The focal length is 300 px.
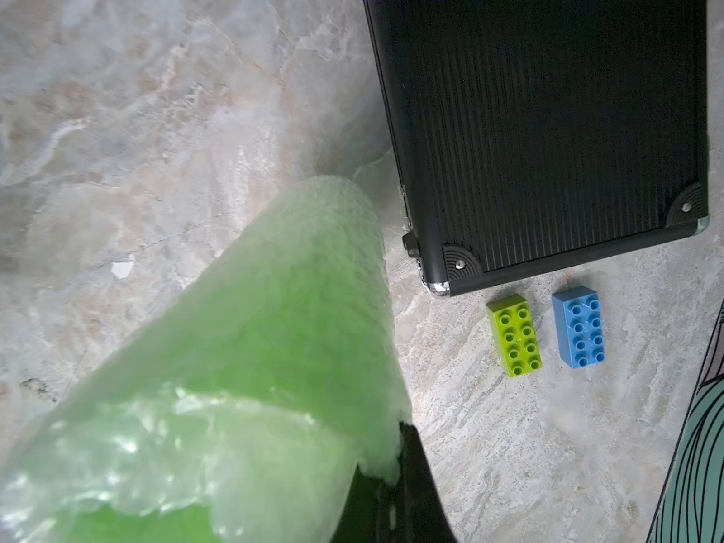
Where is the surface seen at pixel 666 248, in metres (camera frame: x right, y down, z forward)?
(0.289, -0.020, 0.265)

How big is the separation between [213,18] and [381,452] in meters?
0.297

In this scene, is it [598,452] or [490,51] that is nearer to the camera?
[490,51]

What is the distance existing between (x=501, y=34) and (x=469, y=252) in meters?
0.128

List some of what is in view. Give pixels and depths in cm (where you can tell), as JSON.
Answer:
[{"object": "black case", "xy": [539, 132], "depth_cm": 19.1}, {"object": "bubble wrap", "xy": [191, 451]}, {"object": "lime-green goblet", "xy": [275, 339]}]

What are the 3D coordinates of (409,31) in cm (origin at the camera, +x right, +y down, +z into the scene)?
(3.0, -13.6, 18.3)

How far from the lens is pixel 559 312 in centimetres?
27.2

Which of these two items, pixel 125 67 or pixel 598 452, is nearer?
pixel 125 67

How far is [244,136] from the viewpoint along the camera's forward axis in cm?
25.5

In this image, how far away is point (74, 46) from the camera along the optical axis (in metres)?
0.247

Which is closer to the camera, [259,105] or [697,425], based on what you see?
[259,105]

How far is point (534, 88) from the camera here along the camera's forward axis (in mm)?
186

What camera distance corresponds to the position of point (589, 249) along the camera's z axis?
0.206 metres

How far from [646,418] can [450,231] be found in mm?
315

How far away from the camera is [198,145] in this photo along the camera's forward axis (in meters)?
0.258

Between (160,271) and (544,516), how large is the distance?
464mm

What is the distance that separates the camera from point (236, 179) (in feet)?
0.861

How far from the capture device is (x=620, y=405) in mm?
300
